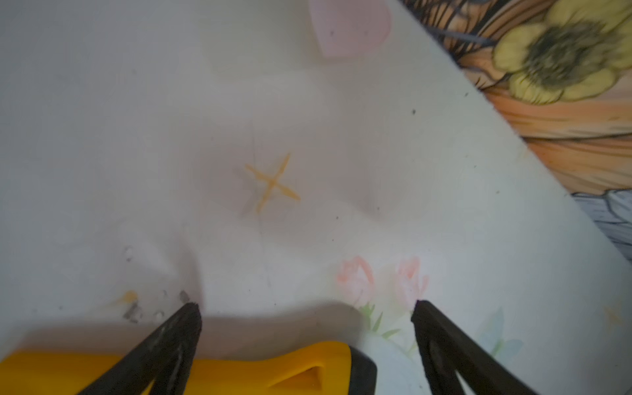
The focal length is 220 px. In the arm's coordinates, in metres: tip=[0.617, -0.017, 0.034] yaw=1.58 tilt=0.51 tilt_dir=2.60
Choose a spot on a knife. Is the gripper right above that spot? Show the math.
Knife: at (274, 370)
Spot straight below the gripper: (298, 294)
Offset right in the image ≈ -0.015 m
Offset up in the image ≈ -0.023 m
Image right, in the arm's axes = (cos(yaw), sin(yaw)) = (cos(1.58), sin(1.58)) = (-0.009, 1.000)
Image up, in the arm's axes = (-sin(yaw), cos(yaw)) = (-1.000, -0.009)
Move = offset right * image right + offset up * image up = -0.015 * (-0.009, 1.000) + (-0.023) * (-1.000, -0.009) = (0.023, -0.015) m
Target = tip + move = (0.617, -0.017) + (0.023, -0.015) = (0.640, -0.032) m
Length of the move = sqrt(0.023^2 + (-0.015)^2) = 0.027 m
Lined up (within 0.02 m)? 0.027 >= 0.02, so no
